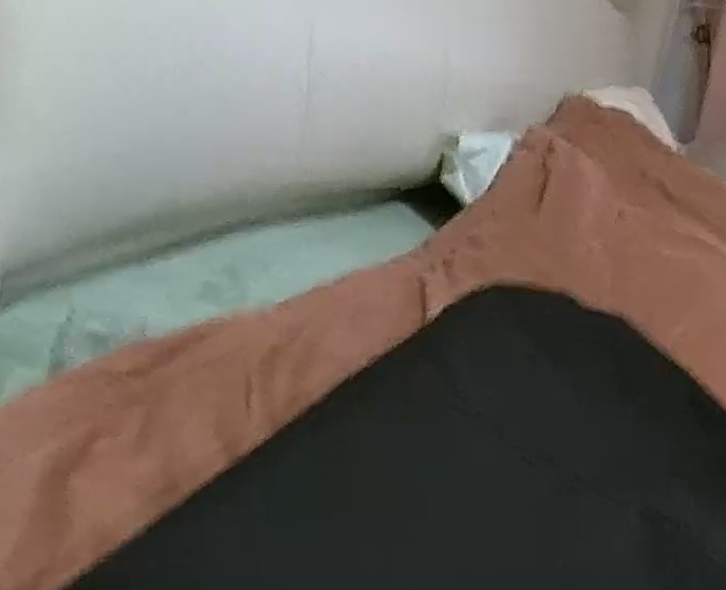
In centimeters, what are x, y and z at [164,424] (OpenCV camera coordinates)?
(-9.9, 6.3, 31.0)

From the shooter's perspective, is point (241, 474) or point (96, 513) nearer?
point (241, 474)

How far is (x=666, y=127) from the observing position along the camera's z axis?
1313mm

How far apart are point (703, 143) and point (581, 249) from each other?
1.117 meters

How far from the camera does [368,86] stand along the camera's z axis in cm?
56.6

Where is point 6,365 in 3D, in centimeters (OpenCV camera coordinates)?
(-19.5, 3.1, 32.2)

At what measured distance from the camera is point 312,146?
0.531 metres

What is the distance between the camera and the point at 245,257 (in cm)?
50.9

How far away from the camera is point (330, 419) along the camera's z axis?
209mm

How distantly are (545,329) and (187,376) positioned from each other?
0.191 meters

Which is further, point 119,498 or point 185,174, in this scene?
point 185,174

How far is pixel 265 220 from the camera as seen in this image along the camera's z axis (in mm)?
546

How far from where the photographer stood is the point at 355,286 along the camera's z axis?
0.498m

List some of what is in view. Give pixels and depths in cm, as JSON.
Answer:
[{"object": "large black garment", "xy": [497, 565], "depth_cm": 17.7}, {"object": "orange-brown blanket", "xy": [125, 419], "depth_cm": 30.1}, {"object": "cream padded headboard", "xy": [231, 58], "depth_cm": 43.4}]

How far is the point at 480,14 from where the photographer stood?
71.0cm

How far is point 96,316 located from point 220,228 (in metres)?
0.146

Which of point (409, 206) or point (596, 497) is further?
point (409, 206)
